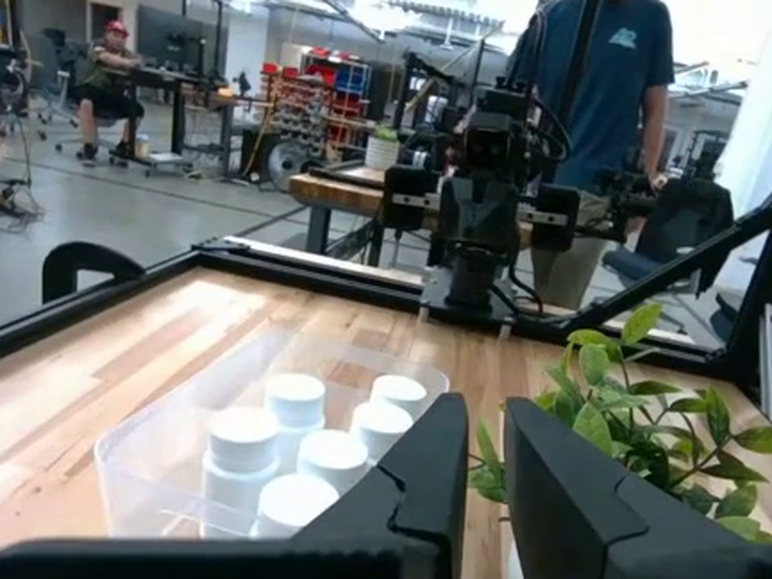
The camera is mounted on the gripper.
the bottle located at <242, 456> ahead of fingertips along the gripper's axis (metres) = 0.16
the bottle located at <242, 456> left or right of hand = left
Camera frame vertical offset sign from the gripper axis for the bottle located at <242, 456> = down
